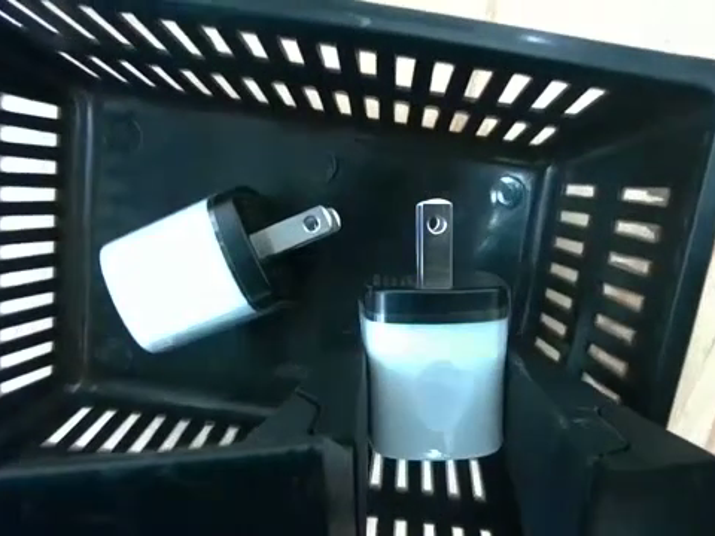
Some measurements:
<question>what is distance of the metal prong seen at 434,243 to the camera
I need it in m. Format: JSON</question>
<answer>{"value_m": 0.091}</answer>
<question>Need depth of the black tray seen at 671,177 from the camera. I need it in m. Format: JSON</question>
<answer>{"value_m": 0.083}</answer>
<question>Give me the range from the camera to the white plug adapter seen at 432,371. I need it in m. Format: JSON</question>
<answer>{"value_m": 0.083}</answer>
